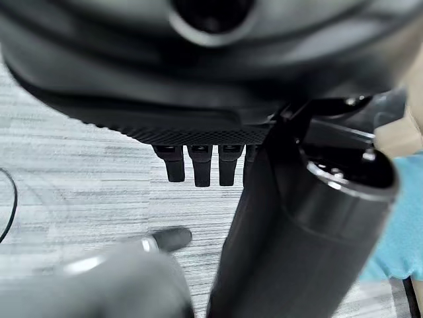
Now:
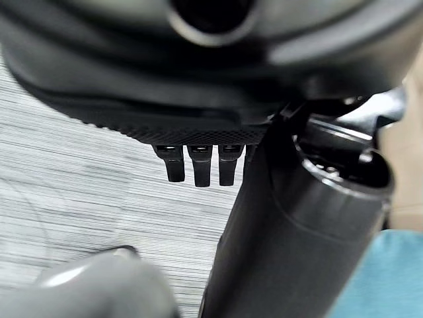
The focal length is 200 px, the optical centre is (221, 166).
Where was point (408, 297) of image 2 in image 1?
[411, 199]
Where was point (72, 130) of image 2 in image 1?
hidden
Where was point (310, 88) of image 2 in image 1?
on the gripper
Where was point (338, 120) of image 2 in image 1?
moved
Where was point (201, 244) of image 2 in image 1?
[231, 200]
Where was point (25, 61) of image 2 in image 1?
on the gripper
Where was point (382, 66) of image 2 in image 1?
on the gripper
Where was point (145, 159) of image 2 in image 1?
hidden
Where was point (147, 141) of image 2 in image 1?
on the gripper
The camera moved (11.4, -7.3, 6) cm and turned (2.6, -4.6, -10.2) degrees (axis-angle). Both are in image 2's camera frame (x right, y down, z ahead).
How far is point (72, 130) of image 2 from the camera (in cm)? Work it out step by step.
Match in image 1: hidden, so can't triangulate
Estimated depth ≈ 55.5 cm
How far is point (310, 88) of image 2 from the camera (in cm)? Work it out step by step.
Match in image 1: it moves with the camera, so can't triangulate
Estimated depth ≈ 5.6 cm
